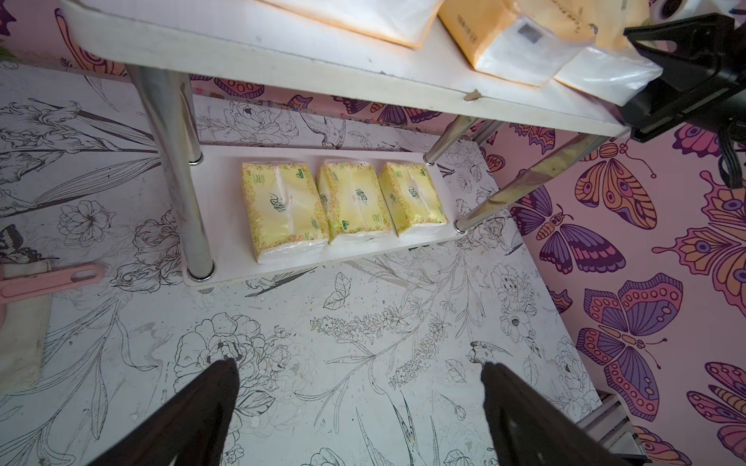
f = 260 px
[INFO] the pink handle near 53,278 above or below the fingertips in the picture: Above.
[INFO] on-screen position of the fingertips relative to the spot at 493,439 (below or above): Above.
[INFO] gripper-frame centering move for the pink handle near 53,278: Left: 35.0 centimetres, down: 9.4 centimetres.
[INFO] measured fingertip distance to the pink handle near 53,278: 40.4 centimetres.
